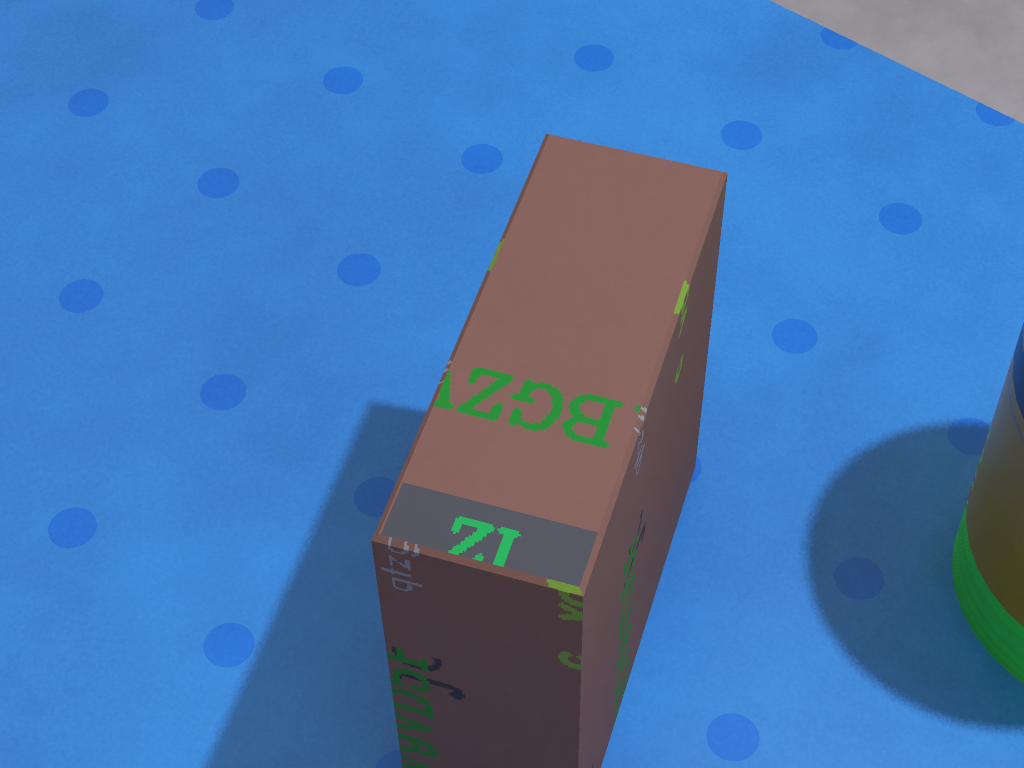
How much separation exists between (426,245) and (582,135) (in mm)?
46

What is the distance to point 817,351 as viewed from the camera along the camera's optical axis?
37.1 cm

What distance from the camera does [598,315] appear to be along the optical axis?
272 mm

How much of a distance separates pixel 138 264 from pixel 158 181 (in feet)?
0.078

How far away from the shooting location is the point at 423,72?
42.1 centimetres

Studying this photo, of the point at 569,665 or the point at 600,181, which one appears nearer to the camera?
the point at 569,665

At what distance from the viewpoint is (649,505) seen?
11.55 inches

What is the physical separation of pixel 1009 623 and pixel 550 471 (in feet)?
0.346

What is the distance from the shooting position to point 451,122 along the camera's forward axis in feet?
1.350

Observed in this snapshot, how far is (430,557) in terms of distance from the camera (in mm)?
248

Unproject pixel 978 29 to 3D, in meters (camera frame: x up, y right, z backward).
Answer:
(0.293, 0.386, -1.538)

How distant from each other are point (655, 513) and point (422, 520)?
2.56 inches

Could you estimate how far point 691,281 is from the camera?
277mm

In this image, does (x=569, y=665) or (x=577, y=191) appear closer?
(x=569, y=665)

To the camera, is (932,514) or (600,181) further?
(932,514)

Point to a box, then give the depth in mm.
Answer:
(552, 466), 255 mm

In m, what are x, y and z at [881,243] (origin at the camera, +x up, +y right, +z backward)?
(0.029, 0.077, -0.388)

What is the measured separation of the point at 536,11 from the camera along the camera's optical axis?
43.3cm
